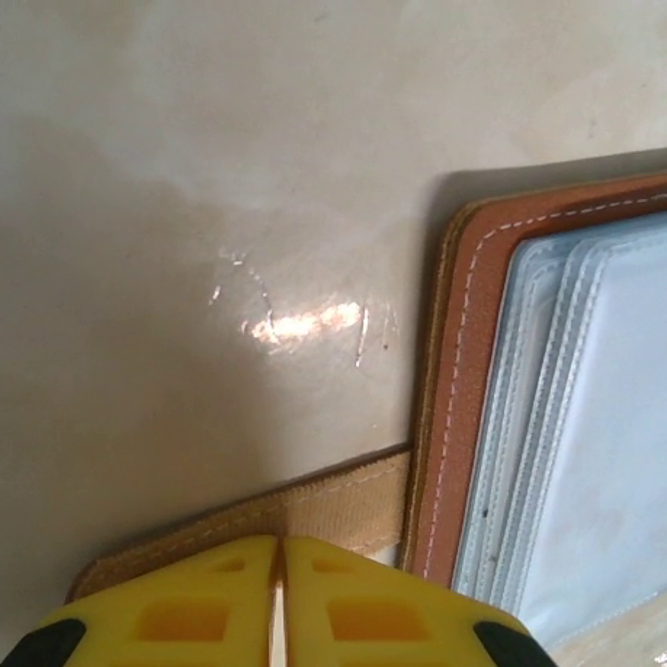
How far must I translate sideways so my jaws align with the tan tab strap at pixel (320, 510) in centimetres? right 0.7
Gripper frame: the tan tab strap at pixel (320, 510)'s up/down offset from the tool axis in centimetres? up 0.8
